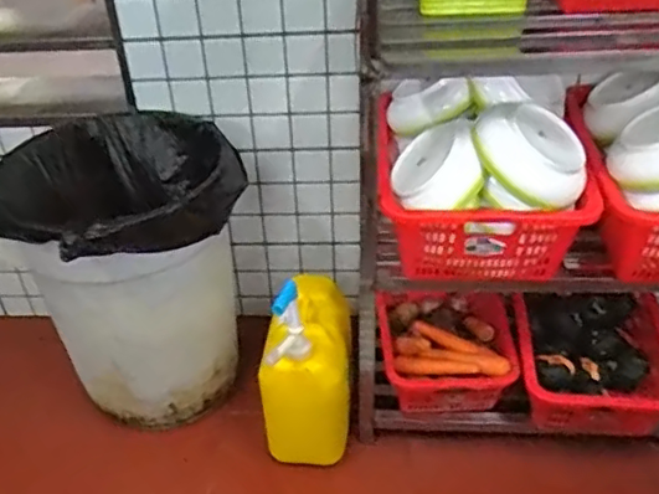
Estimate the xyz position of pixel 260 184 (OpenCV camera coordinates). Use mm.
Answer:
(-183, -157, 1845)

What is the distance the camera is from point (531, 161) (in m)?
1.290

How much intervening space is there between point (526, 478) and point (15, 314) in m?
1.710

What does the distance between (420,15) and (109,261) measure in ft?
2.553

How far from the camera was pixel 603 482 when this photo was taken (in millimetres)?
1637

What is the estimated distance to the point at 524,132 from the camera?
127.0 cm

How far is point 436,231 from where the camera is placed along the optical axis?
133.1 cm

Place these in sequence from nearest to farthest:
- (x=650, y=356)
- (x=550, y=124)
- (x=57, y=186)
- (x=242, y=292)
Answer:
(x=550, y=124)
(x=57, y=186)
(x=650, y=356)
(x=242, y=292)

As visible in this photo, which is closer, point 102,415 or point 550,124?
point 550,124

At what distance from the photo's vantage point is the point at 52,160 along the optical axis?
1.529 metres

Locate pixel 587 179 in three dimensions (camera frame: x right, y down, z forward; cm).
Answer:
(46.0, -11.6, 131.0)

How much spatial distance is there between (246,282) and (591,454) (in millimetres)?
1030

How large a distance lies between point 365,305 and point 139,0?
84.3 cm

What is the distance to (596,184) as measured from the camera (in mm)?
1314

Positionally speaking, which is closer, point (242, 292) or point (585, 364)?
point (585, 364)

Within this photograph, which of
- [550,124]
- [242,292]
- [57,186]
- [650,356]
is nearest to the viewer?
[550,124]

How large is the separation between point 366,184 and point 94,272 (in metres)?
0.614

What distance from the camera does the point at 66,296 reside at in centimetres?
157.4

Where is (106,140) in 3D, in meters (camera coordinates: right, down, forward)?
(-0.502, -0.233, 1.587)

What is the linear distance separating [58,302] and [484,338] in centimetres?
102.7

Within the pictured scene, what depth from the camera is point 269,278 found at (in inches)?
80.69

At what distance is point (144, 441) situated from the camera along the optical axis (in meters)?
1.787

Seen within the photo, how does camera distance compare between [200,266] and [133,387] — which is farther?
[133,387]
